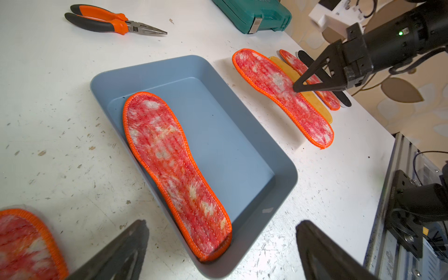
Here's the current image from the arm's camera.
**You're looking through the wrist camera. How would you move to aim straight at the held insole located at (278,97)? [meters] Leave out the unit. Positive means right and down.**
[0.10, -0.02]

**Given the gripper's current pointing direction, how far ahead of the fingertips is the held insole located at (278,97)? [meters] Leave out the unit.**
0.23

